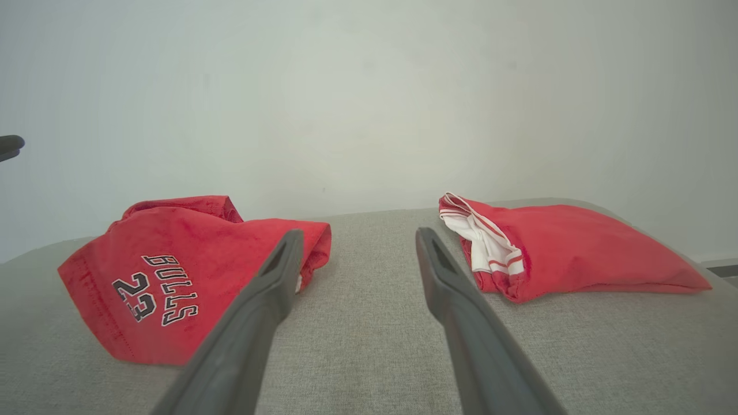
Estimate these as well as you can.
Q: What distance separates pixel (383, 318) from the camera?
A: 249mm
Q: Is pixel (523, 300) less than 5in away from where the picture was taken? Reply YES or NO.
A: NO
